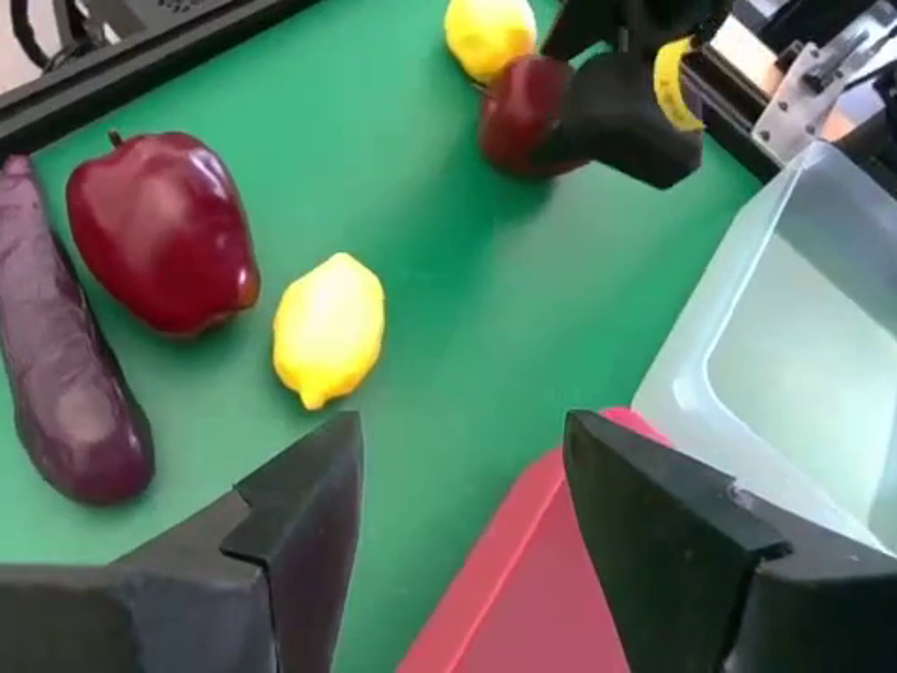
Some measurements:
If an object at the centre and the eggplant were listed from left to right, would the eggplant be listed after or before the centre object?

Before.

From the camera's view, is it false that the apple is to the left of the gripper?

No.

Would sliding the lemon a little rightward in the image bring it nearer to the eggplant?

No.

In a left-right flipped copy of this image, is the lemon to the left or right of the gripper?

Right.

